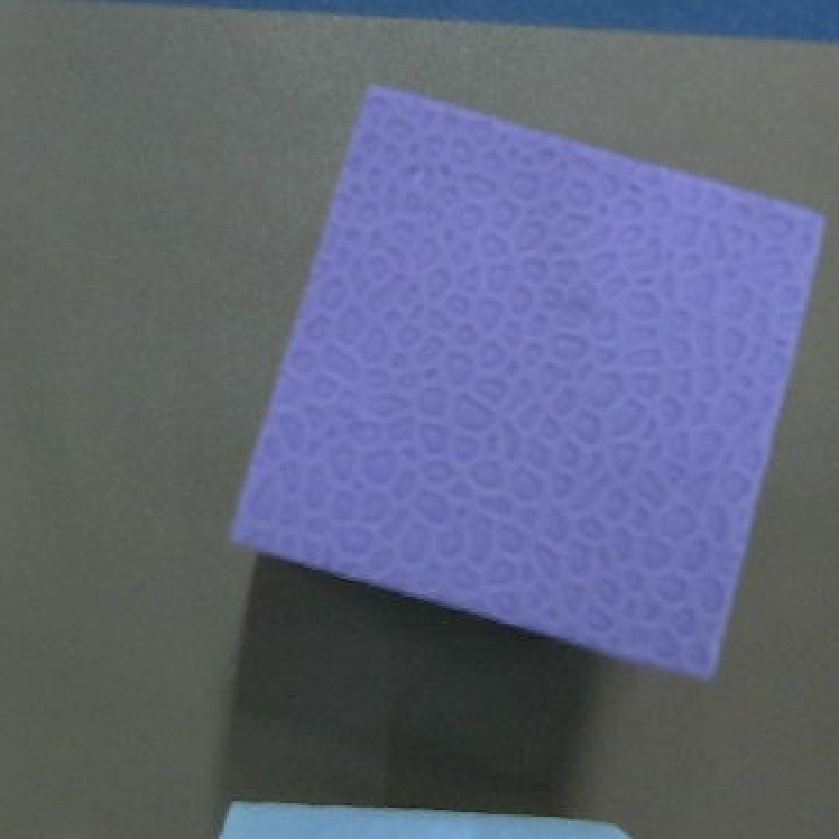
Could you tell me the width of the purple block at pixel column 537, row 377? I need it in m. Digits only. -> 0.060
